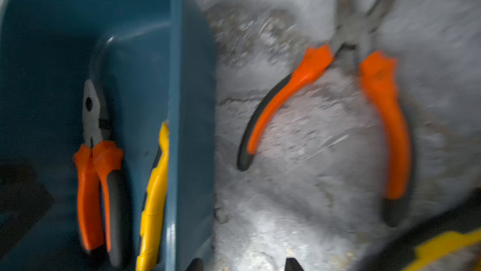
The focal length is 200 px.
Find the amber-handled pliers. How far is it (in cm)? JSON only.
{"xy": [99, 155], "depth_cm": 18.0}
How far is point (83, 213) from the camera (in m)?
0.183
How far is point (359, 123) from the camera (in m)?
0.129
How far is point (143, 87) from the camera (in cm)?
18.5
